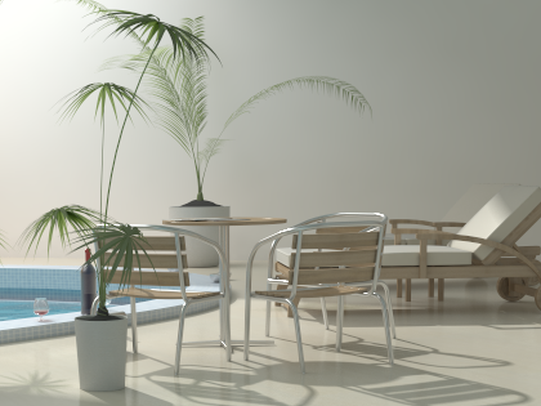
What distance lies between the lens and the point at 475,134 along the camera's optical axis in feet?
40.9

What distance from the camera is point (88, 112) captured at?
13.6m

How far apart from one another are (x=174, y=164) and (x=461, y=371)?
8035mm

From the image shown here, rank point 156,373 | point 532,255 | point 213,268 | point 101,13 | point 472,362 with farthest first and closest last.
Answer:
1. point 101,13
2. point 213,268
3. point 532,255
4. point 472,362
5. point 156,373

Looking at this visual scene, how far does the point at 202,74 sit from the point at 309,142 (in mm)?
1476

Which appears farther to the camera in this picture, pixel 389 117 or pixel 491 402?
pixel 389 117

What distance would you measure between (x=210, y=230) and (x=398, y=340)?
217 inches

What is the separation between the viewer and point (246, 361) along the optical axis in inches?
234

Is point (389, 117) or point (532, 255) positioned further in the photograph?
point (389, 117)

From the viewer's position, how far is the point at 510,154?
40.7 feet

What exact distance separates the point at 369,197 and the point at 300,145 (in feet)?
3.16

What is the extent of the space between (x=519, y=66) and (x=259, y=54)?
9.11 feet

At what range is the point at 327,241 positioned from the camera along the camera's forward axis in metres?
5.75

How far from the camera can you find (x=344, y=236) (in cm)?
580

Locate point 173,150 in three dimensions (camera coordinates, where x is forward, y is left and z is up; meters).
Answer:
(13.34, 1.13, 0.61)

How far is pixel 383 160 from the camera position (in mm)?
12724

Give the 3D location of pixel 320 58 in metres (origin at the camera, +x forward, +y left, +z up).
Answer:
(12.88, -0.52, 1.57)

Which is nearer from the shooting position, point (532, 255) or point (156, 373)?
point (156, 373)

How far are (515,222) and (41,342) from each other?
3.36 meters

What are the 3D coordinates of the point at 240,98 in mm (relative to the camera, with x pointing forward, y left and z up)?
(13115, 353, 1172)

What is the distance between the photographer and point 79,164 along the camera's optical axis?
44.8 ft

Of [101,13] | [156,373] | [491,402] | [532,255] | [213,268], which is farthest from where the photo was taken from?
[101,13]

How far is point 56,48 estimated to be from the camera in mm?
13678
